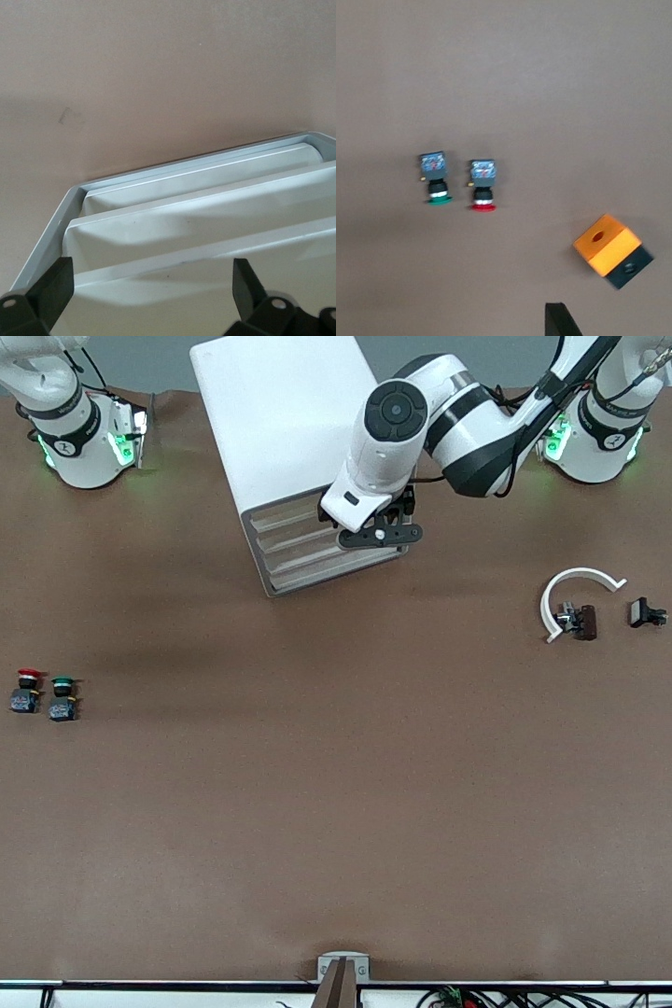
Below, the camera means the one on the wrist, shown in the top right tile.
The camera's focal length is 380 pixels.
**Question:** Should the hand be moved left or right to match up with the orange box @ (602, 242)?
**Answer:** The orange box @ (602, 242)? right.

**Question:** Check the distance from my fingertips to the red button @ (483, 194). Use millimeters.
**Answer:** That's about 408 millimeters.

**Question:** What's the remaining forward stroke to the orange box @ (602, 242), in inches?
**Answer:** Estimated 14.6 inches.

